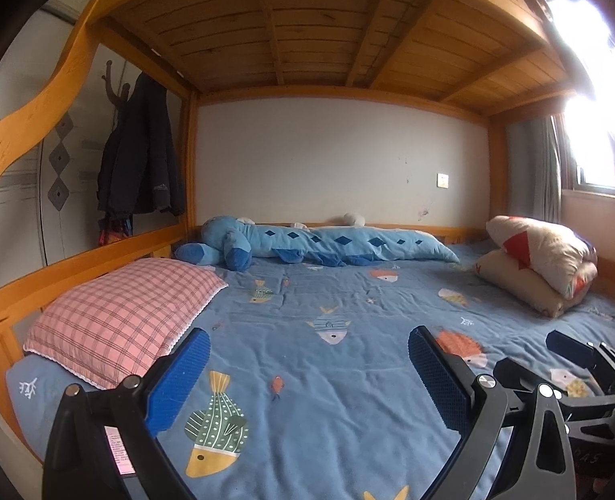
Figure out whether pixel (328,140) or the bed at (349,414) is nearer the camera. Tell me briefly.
The bed at (349,414) is nearer the lens.
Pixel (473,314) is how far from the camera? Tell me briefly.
Somewhere near 0.648 meters.
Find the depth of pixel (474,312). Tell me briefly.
Looks like 0.667 meters.
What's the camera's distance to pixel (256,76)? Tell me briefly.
1.080 meters.
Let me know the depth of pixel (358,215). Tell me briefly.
Estimated at 1.320 meters.
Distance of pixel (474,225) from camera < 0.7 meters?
No
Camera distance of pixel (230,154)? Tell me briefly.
It's about 1.313 meters away.
